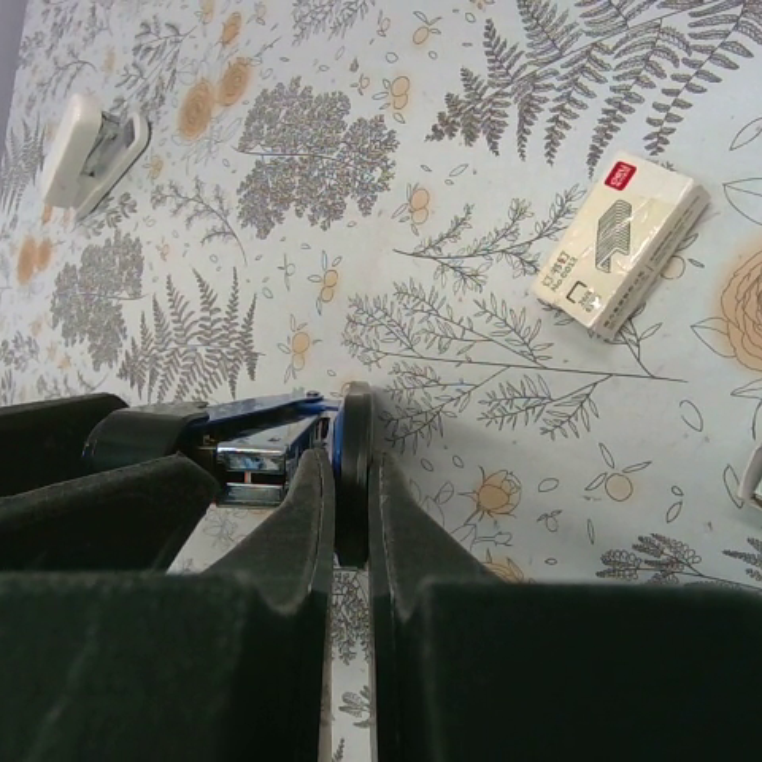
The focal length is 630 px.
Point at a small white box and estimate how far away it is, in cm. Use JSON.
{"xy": [638, 213], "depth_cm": 19.5}
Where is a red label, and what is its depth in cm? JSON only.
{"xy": [624, 170], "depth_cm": 20.1}
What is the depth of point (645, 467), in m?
0.206
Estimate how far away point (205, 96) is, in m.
0.404
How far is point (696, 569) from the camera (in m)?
0.194
